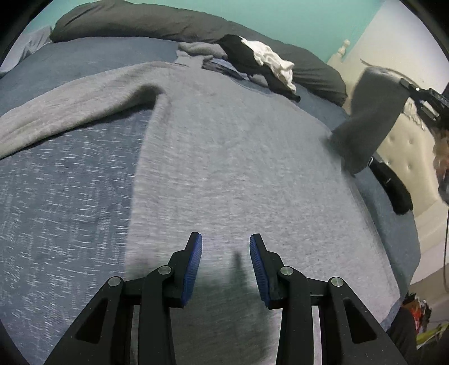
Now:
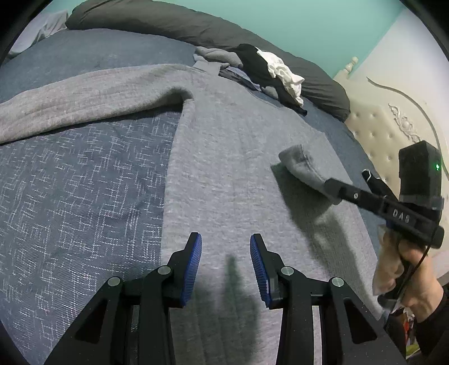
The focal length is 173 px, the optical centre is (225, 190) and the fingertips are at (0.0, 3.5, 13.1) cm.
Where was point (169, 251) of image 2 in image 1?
[131, 253]
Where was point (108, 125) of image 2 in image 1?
[82, 131]
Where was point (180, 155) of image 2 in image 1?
[148, 152]
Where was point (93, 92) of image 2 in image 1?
[69, 101]
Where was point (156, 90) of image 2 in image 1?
[129, 91]
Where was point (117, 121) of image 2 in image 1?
[91, 126]
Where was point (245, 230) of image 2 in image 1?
[223, 226]
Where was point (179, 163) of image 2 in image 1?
[147, 161]
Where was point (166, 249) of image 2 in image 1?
[129, 251]
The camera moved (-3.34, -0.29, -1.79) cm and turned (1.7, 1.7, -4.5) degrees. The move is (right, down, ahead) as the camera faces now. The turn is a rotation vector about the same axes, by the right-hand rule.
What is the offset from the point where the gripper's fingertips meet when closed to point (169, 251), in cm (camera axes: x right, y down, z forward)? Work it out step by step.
Same point in image 1: (131, 253)
Lens distortion: too large to triangulate
Estimated depth ≈ 13.3 cm
Right of the camera ≈ -4.7 cm
Down from the camera ≈ 5.1 cm
Offset = (right, down, depth) - fingertips = (-4.7, 5.1, 13.3) - (0.0, 3.5, 13.1) = (-4.7, 1.6, 0.2) cm
Would closing now pinch that exact spot? maybe
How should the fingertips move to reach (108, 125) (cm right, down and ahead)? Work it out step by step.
Same point in image 1: (82, 131)
Lens distortion: too large to triangulate
Estimated depth ≈ 16.7 cm
Right of the camera ≈ -14.6 cm
Down from the camera ≈ -8.0 cm
Offset = (right, down, depth) - fingertips = (-14.6, -8.0, 16.7) - (0.0, 3.5, 13.1) = (-14.6, -11.5, 3.6) cm
Would closing now pinch that exact spot? no
